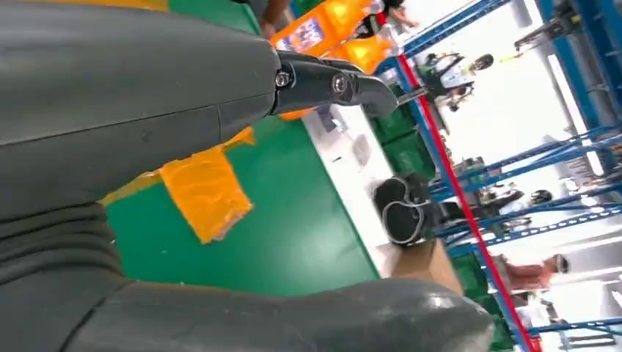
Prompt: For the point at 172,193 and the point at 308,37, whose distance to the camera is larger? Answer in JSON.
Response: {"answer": "point at 308,37"}

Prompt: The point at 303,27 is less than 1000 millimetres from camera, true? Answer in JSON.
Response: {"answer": true}

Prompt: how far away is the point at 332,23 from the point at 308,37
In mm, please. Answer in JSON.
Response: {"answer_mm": 57}

